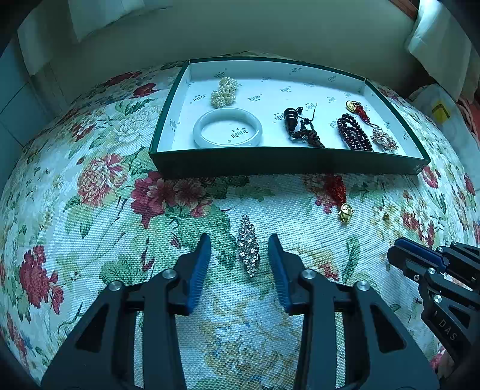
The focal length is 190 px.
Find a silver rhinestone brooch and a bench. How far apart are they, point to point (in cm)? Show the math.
Silver rhinestone brooch: pixel (248, 243), depth ≈ 11.9 cm
Bench: pixel (90, 210), depth ≈ 13.4 cm
Gap across the image ≈ 15.0 cm
Depth gap = 13.4 − 11.9 = 1.5 cm
Straight-line distance = √(gap across the image² + depth gap²) = √(15.0² + 1.5²) = 15.1 cm
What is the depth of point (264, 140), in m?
0.178
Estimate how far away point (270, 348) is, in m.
0.090
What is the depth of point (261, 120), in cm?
19.4
